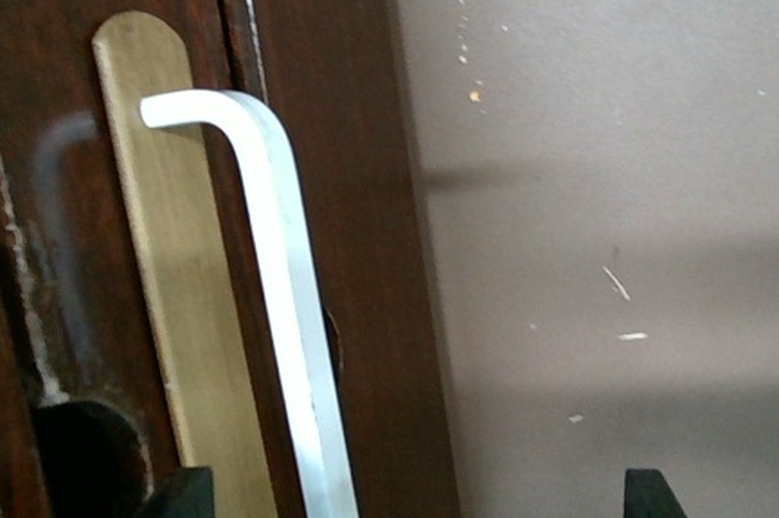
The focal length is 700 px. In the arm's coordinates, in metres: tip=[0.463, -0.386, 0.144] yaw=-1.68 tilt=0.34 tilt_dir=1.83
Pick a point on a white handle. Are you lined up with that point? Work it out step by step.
White handle: pixel (261, 142)
Where the gripper would land: (548, 294)
Error right in the image ≈ -0.033 m
Error up in the image ≈ 0.081 m
Image right, in the arm's axes = (cos(yaw), sin(yaw)) = (cos(-1.68), sin(-1.68)) = (-0.109, -0.994)
Image up, in the arm's axes = (-sin(yaw), cos(yaw)) = (0.994, -0.109)
Move = error right × image right + error up × image up = -0.033 × (-0.109, -0.994) + 0.081 × (0.994, -0.109) = (0.084, 0.024) m
Target = tip + move = (0.463, -0.386) + (0.084, 0.024) = (0.547, -0.362) m
Distance to move = √(0.084² + 0.024²) = 0.087 m
Lined up (within 0.02 m)? 0.087 ≥ 0.02, so no
